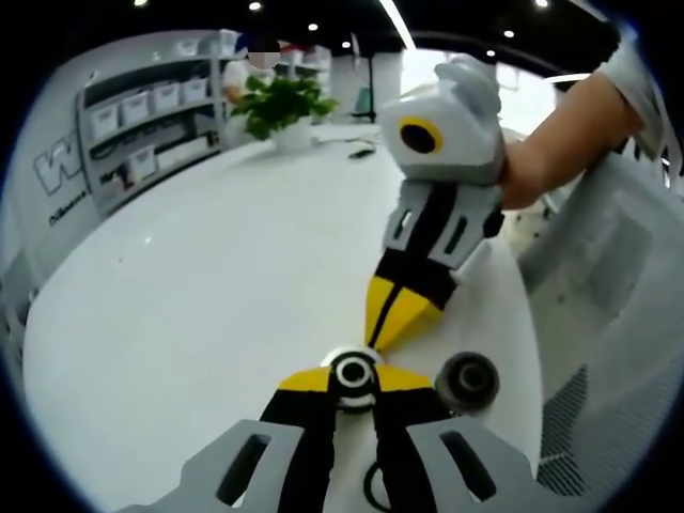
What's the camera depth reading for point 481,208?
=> roughly 11.7 cm
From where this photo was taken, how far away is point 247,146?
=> roughly 104.3 cm
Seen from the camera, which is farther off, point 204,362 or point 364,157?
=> point 364,157
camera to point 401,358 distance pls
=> roughly 14.6 cm
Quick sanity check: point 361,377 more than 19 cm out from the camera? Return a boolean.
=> false
